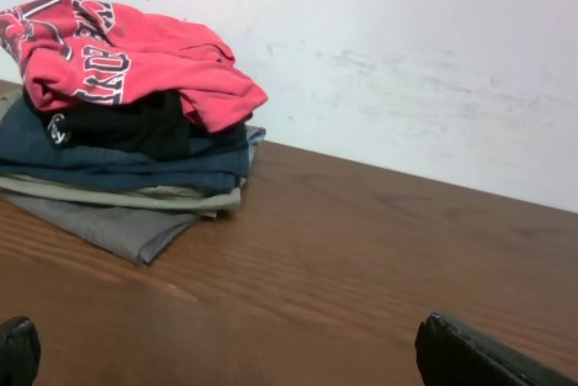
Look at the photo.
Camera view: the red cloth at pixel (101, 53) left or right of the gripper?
left
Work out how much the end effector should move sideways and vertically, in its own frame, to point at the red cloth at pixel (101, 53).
11.7 centimetres to the left, 2.8 centimetres up
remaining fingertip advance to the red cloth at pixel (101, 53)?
31.1 centimetres
